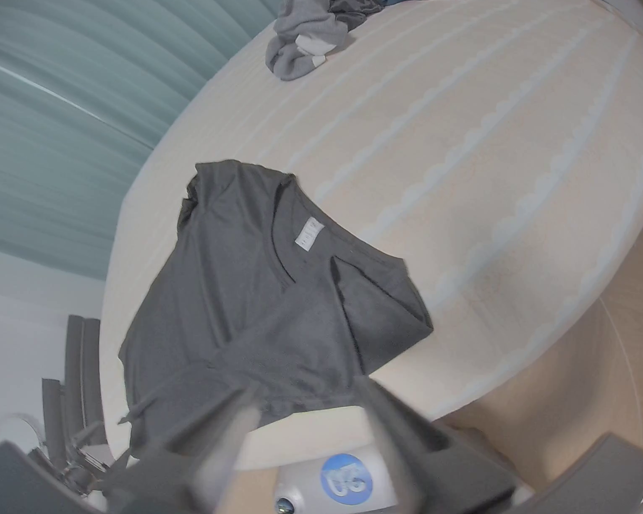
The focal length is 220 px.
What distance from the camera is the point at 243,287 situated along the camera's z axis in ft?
0.80

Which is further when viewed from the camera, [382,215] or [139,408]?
[139,408]

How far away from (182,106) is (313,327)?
167.4 centimetres

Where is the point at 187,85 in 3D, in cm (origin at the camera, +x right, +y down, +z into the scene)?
(-82.1, -111.5, 102.8)

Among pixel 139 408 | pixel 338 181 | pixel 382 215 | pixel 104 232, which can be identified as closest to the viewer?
pixel 382 215

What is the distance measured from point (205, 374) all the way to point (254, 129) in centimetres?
41.4

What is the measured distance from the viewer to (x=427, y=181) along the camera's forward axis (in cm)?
18.3

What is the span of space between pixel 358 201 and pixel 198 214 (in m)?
0.29

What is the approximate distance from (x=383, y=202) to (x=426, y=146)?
75 millimetres

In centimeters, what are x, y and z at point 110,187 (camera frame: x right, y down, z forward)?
(-163.5, -57.9, 121.2)

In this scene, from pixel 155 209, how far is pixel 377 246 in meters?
0.67

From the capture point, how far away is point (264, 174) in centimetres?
27.2

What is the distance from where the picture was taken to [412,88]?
0.726ft

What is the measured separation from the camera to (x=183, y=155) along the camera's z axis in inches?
22.37

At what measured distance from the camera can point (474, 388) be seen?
0.12 m

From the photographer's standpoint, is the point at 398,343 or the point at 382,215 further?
the point at 382,215

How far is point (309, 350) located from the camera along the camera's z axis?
17.5 cm

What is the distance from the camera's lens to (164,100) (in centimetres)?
101.9

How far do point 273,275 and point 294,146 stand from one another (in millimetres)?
187

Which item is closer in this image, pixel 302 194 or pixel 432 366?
pixel 432 366

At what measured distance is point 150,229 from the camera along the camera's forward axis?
0.51 metres

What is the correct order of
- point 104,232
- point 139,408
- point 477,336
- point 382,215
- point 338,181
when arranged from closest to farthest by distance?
1. point 477,336
2. point 382,215
3. point 338,181
4. point 139,408
5. point 104,232

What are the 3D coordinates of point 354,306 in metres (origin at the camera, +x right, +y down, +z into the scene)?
(0.027, 0.040, 0.172)
